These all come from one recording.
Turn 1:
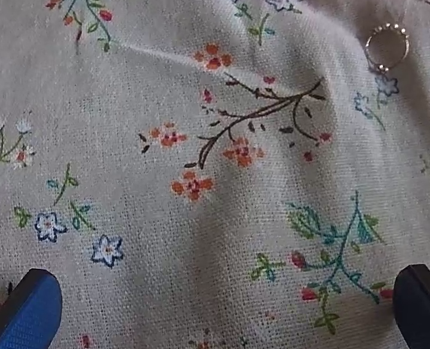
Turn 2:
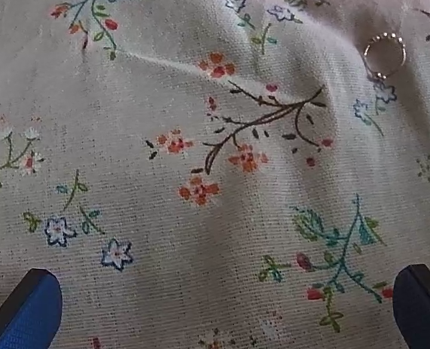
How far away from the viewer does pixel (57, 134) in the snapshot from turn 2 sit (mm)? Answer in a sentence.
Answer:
The camera sees pixel (57, 134) in the snapshot from turn 2 at a depth of 138 mm.
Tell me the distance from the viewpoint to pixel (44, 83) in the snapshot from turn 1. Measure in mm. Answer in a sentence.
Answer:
Looking through the camera, pixel (44, 83) in the snapshot from turn 1 is about 140 mm away.
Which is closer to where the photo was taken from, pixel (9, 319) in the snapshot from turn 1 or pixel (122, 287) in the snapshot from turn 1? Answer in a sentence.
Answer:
Comparing pixel (9, 319) in the snapshot from turn 1 and pixel (122, 287) in the snapshot from turn 1, the smaller distance from the camera belongs to pixel (9, 319) in the snapshot from turn 1.
